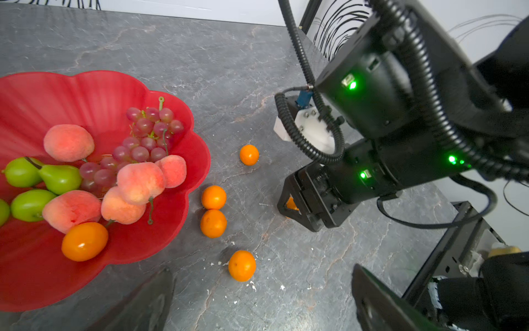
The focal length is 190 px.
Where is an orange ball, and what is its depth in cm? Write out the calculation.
Position in the image: (248, 154)
Endpoints: (249, 144), (249, 165)
Apparent size = 165 - 144 = 21 px
Real size ~ 3.2 cm
Distance from the camera = focal length * real size / apparent size = 190 * 3.2 / 21 = 29.0 cm
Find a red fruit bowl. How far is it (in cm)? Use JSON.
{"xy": [43, 99], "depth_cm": 22.5}
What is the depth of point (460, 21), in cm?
41.0
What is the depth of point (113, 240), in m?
0.19
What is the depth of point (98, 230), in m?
0.18
